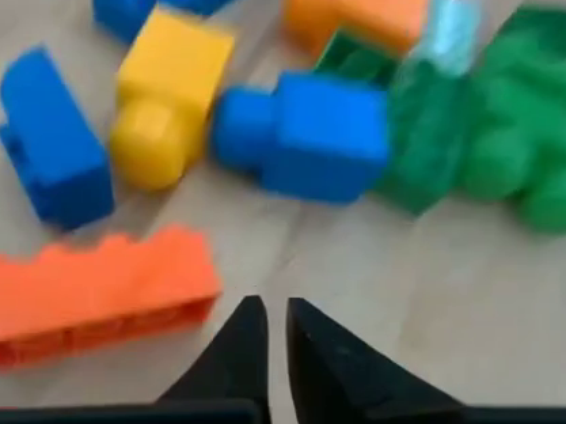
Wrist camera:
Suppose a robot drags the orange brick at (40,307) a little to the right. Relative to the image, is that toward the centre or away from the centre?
toward the centre
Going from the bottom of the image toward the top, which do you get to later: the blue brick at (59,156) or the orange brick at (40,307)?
the blue brick
